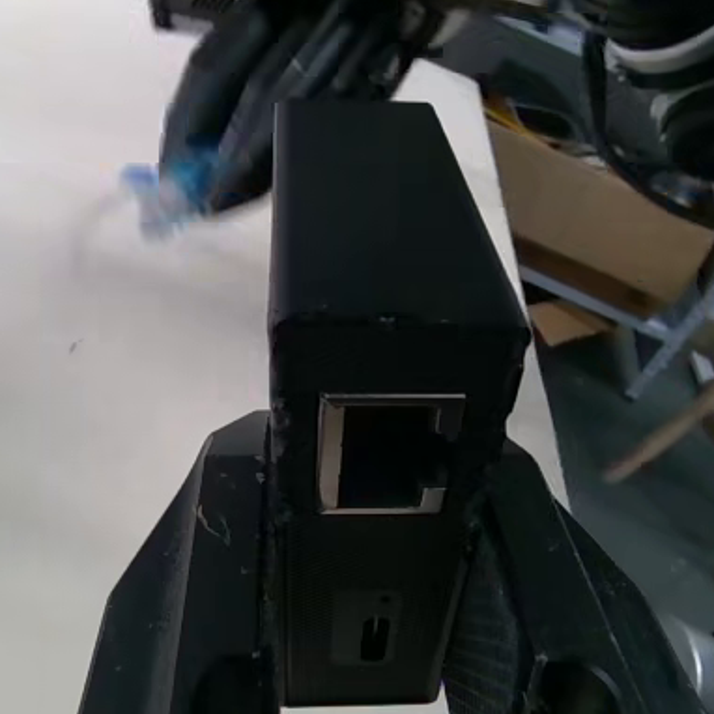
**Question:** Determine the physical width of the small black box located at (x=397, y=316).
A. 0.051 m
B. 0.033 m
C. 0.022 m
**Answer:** C.

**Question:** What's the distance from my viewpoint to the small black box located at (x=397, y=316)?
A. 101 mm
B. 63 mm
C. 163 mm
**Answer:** B.

